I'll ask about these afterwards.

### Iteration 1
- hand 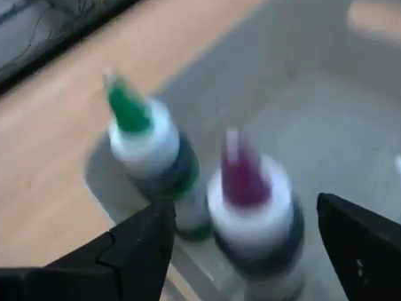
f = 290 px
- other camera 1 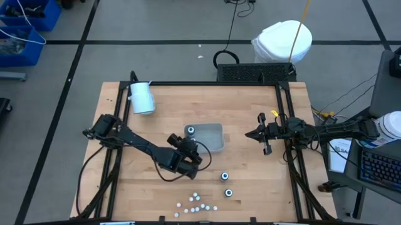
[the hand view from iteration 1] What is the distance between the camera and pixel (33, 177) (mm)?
Around 281mm

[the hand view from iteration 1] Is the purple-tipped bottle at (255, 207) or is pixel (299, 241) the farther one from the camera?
Pixel (299, 241)


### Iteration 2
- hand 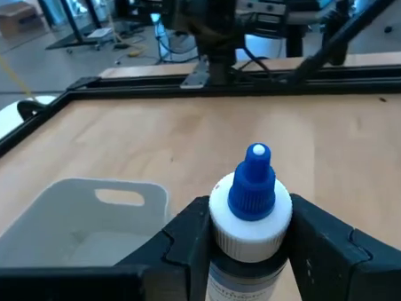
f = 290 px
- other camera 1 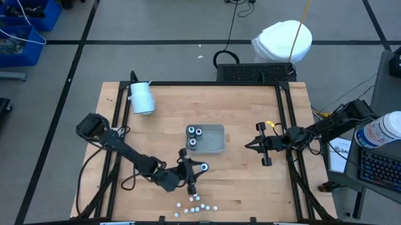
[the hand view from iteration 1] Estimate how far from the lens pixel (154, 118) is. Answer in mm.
Around 123mm

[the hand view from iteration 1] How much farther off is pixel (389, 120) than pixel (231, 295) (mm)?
Around 33mm

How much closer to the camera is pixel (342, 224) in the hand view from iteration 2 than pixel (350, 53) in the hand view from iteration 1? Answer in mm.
130mm

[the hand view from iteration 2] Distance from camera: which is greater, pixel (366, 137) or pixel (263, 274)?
Pixel (366, 137)

